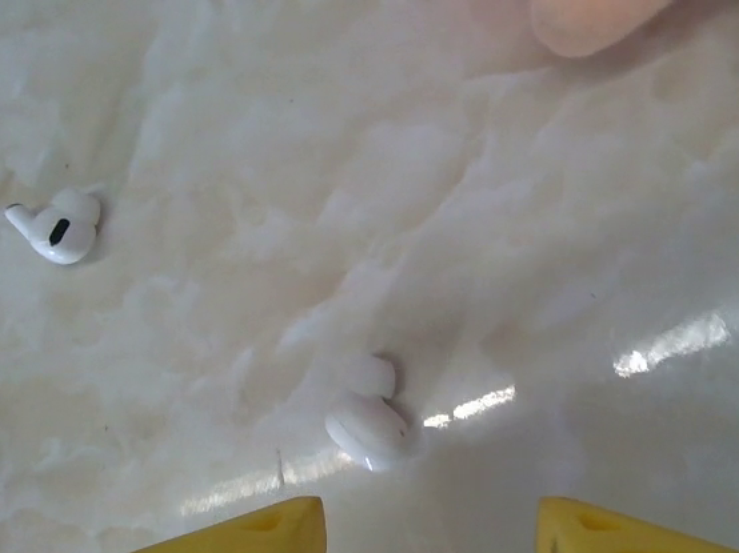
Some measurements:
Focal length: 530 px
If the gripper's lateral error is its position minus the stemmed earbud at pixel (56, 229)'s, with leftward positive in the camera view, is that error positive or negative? Negative
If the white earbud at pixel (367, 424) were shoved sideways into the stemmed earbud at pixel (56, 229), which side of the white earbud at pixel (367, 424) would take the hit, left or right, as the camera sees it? Left
